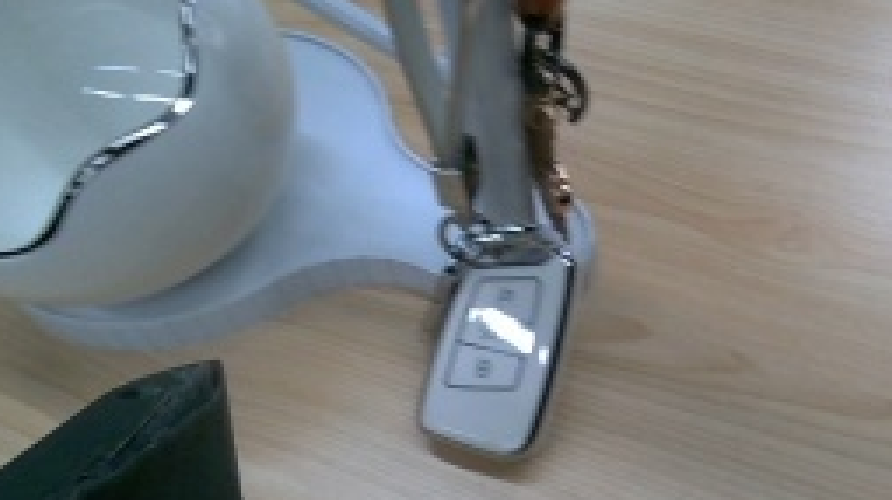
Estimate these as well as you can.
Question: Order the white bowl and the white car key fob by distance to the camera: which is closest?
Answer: the white car key fob

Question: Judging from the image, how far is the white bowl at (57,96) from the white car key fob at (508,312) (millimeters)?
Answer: approximately 196 mm

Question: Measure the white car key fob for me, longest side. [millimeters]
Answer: approximately 57 mm

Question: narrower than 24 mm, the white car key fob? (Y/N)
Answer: N

